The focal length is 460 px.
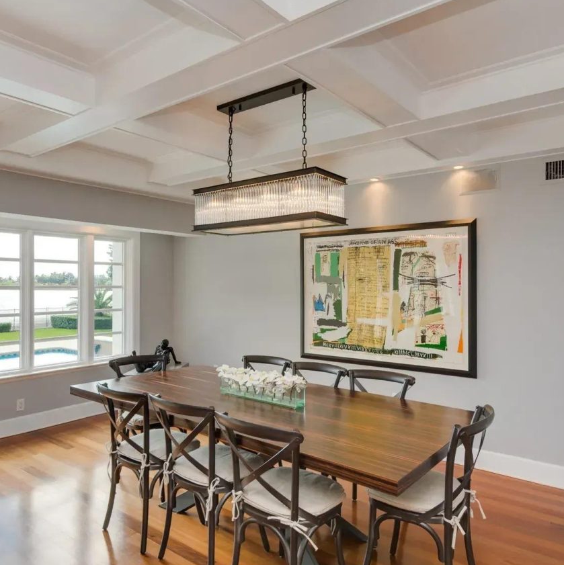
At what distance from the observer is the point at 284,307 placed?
504 cm

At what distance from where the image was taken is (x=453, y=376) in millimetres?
3972

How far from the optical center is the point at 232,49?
2.01m

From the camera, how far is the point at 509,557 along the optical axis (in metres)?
2.61

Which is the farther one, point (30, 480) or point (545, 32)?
point (30, 480)

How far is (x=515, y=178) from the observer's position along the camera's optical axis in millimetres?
3778

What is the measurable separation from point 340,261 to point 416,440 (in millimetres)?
2531

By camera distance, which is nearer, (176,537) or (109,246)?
(176,537)

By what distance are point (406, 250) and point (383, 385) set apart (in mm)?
1294

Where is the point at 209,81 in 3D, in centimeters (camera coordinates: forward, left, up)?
(232, 36, 100)

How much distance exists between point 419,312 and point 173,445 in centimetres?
249

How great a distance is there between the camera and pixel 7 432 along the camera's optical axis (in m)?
4.61

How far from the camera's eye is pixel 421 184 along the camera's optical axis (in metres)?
4.18

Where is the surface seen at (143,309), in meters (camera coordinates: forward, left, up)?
(6.00, 1.83, -0.36)

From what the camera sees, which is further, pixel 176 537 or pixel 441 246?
pixel 441 246

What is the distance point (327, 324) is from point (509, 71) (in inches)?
107

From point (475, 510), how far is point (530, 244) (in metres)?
2.06

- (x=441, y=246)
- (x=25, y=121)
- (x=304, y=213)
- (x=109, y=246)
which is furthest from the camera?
(x=109, y=246)

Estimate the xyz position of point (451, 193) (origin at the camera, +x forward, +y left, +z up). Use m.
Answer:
(4.03, -1.46, 0.76)

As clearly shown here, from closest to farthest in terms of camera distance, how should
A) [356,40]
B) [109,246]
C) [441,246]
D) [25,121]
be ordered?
[356,40]
[25,121]
[441,246]
[109,246]

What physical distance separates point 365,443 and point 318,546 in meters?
0.96

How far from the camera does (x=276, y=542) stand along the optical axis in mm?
2743

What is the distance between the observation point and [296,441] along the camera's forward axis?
1.93 m
